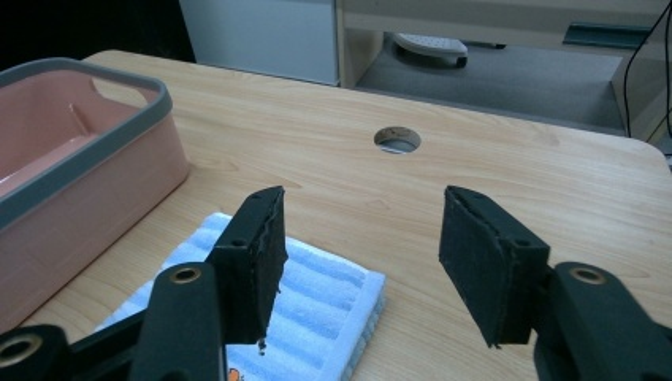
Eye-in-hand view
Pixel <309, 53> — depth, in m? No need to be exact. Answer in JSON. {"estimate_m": 1.45}
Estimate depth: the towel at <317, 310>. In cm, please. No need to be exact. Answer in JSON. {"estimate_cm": 22}
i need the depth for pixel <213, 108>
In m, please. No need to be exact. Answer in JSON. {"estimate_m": 0.43}
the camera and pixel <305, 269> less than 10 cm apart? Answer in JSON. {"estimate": false}
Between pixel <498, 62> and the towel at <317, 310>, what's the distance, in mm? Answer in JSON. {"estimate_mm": 1865}
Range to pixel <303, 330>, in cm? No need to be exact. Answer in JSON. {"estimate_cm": 21}
